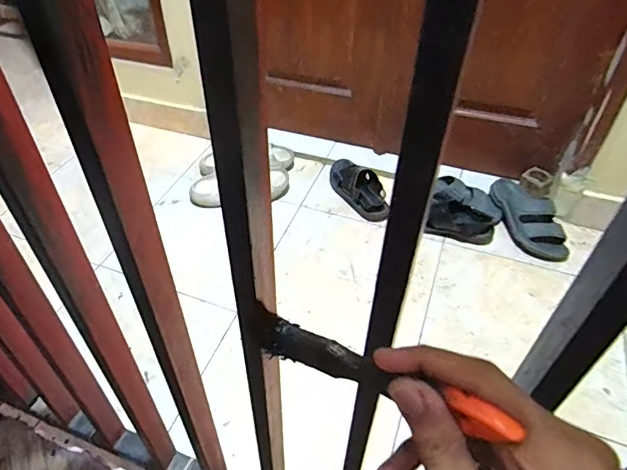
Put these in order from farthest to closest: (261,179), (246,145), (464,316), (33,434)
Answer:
(464,316) > (33,434) > (261,179) > (246,145)

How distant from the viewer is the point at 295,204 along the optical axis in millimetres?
1361

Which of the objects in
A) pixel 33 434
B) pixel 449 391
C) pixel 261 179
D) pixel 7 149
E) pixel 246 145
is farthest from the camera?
pixel 33 434

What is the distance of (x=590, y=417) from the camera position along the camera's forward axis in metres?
0.962

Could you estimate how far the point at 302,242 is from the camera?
4.071 ft

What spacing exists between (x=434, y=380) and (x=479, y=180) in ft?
4.308

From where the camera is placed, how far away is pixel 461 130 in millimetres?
1430

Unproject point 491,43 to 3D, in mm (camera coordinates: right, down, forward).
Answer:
(466, -504, 1261)

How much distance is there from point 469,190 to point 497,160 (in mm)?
150

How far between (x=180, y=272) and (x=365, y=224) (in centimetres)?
57.5

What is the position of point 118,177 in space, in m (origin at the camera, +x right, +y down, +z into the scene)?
(-0.128, -0.038, 0.292)

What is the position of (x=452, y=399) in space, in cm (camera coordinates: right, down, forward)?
(5.9, 7.1, 20.4)

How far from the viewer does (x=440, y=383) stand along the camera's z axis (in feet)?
0.685

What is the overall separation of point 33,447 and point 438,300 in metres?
0.918

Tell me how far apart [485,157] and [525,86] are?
8.99 inches

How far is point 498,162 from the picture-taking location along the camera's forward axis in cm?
143.7

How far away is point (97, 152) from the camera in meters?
0.271

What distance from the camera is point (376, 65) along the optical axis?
1.358m

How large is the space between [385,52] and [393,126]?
221 millimetres

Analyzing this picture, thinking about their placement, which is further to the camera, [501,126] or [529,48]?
[501,126]

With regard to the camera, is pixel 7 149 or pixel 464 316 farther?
pixel 464 316

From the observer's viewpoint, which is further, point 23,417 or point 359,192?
point 359,192

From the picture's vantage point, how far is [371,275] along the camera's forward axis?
1.163m
